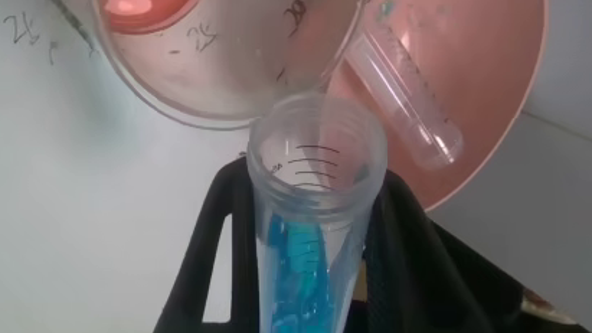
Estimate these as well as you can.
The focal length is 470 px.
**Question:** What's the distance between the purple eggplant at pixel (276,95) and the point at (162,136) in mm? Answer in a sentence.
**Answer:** I'd need a view that shows the purple eggplant, and this one doesn't.

**Question:** How far away does the container at pixel (223,35) sit from the point where this was shot in mm? Answer in a sentence.
**Answer:** Its depth is about 238 mm.

**Question:** Which is nearest the camera out of the point at (513,146) and the point at (134,206)? Tell me briefly.
**Answer:** Looks like the point at (134,206).

**Question:** Let me know the depth of the point at (39,198). Report lengths in mm. Answer in a sentence.
**Answer:** I'd say 221 mm.

